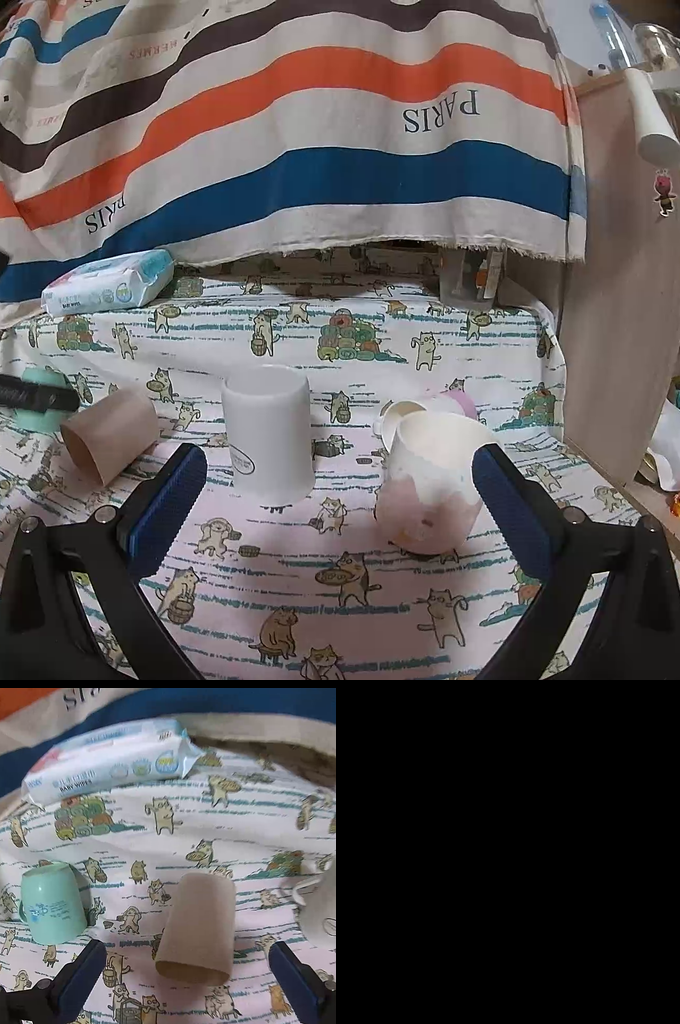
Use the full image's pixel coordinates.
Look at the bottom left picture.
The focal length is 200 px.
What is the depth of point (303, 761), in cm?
28.9
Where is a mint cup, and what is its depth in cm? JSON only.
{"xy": [52, 903], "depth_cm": 20.0}
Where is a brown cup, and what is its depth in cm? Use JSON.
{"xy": [198, 928], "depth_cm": 16.9}
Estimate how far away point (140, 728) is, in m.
0.18
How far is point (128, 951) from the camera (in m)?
0.22
